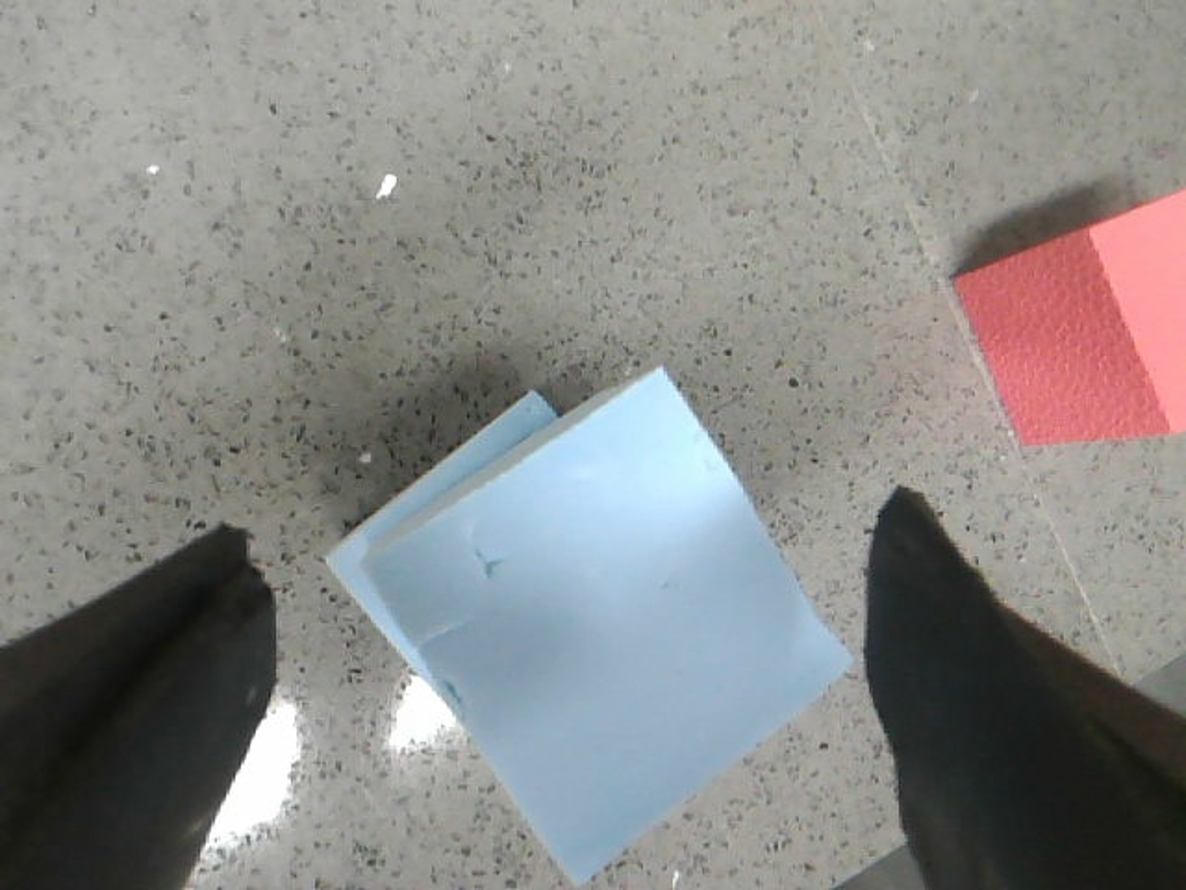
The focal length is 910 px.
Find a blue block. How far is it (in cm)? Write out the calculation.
Location: (582, 579)
Endpoints: (457, 715), (744, 493)
Size in pixels = √((744 − 457)² + (715 − 493)²) = 363 px
True size ≈ 5.7 cm
Depth = focal length × true size ÷ size in pixels = 910 × 5.7 ÷ 363 = 14.3 cm
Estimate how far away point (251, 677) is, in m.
0.09
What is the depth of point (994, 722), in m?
0.08
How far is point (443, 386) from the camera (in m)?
0.26
